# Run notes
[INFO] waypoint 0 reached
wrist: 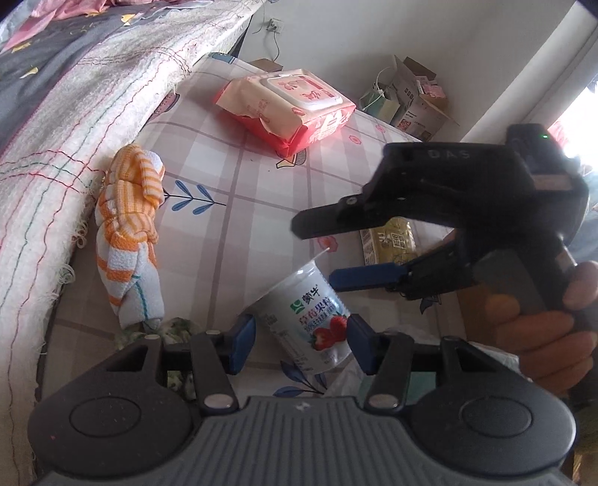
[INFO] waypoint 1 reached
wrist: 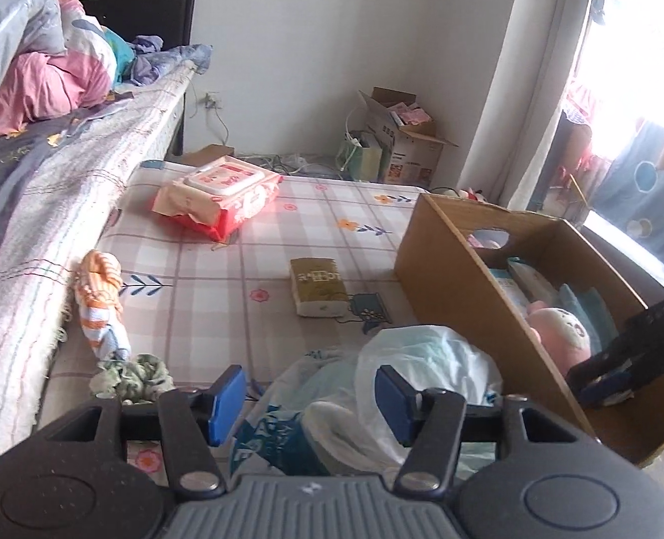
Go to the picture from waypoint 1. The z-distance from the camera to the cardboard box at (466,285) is 348 mm.
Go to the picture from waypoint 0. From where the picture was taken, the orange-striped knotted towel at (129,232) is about 137 mm away.
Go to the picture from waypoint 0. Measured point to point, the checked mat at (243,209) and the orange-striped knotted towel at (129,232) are 121 mm apart.
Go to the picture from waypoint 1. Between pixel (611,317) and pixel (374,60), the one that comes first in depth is pixel (611,317).
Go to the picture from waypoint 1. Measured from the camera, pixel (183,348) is 330 mm away.
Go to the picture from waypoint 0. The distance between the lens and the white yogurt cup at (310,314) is 162 mm.
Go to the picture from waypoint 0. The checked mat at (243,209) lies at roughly 246 mm from the camera.
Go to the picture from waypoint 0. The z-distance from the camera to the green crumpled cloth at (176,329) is 157 mm.
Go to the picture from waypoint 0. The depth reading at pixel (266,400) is 61 mm.
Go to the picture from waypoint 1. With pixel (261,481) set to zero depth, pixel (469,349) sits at 208 mm.
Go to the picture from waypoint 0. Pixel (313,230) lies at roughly 157 mm from the camera.
